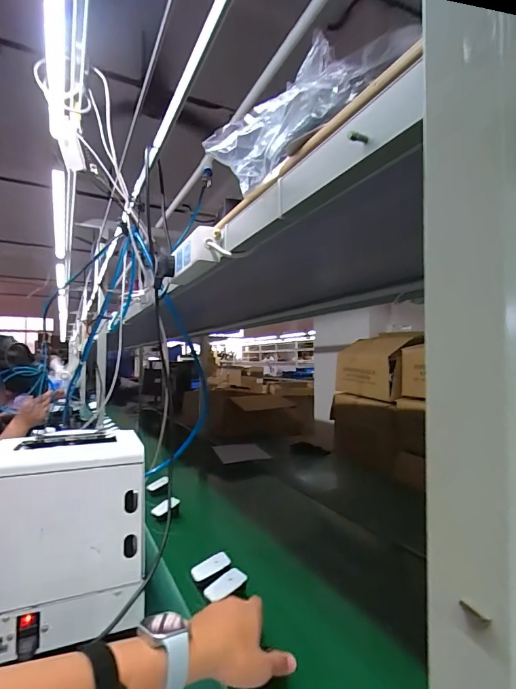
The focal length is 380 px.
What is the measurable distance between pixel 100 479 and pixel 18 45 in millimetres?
2572

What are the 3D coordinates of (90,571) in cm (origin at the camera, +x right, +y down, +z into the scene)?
(-24.0, 32.5, 54.7)

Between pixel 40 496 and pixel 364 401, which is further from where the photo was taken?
pixel 364 401

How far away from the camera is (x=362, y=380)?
2.038 meters

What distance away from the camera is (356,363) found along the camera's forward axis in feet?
6.775

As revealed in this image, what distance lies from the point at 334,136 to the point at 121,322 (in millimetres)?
1153

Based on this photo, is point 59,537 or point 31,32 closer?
point 59,537

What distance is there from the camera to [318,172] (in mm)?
333

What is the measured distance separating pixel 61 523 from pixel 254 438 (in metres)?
1.510

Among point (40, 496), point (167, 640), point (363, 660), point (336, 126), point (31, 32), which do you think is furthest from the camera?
point (31, 32)

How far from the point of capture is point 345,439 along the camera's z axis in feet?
7.243

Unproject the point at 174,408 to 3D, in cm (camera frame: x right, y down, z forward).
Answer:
(-57.1, 43.7, 259.6)

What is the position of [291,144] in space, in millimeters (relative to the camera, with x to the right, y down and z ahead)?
(33, -196, 373)

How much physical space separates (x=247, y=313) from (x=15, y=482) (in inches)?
41.62

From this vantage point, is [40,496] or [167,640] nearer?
[167,640]

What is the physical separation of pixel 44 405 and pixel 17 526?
0.759 m

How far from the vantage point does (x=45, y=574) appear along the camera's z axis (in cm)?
52.6

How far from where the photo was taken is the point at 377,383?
6.387 feet

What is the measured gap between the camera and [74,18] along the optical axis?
0.919m

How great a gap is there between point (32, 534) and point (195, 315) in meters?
1.228

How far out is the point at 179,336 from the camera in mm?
2509

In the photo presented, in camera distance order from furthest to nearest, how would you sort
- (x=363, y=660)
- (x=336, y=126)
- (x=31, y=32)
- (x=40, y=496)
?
1. (x=31, y=32)
2. (x=363, y=660)
3. (x=40, y=496)
4. (x=336, y=126)

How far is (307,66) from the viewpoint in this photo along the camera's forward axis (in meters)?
0.460
